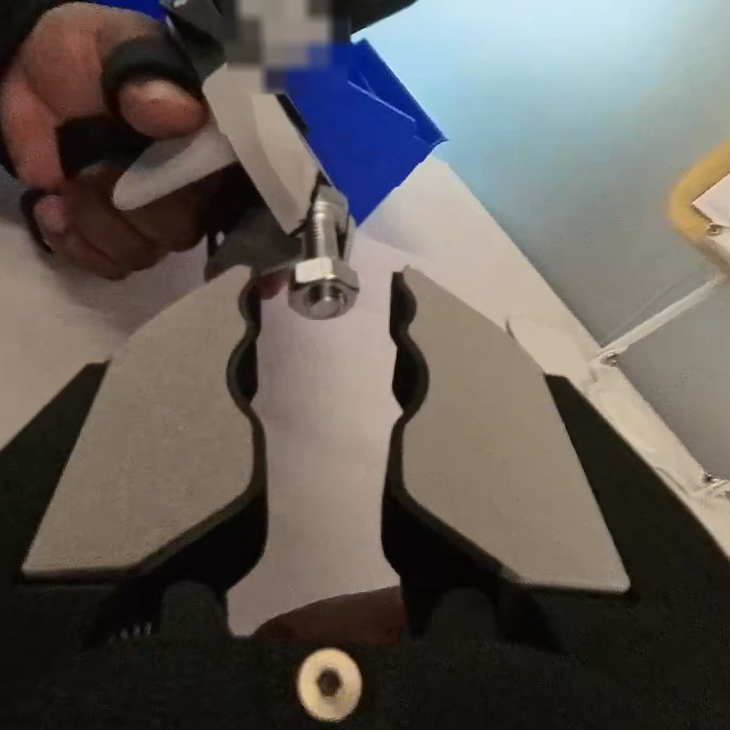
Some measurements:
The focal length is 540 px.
Input: How far is pixel (482, 88) from where the picture was taken in inches? A rough figure will do. Return JSON.
Output: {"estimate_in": 31}
Input: How far is pixel (275, 448) from where the picture was taken in inches? A rough figure will do. Return JSON.
Output: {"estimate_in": 9}
Input: How far is pixel (628, 398) from where the picture was taken in inches? A rough figure will do. Return JSON.
Output: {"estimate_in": 21}
Input: How far is pixel (525, 8) from where the picture was taken in inches? A rough figure will do. Return JSON.
Output: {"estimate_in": 29}
Input: How far is pixel (527, 491) from where the picture was taken in inches? A rough figure will do. Return JSON.
Output: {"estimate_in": 3}
Input: how far pixel (525, 8) from pixel (482, 88)
Give it in inches. A rough figure will do. Return JSON.
Output: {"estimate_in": 5}
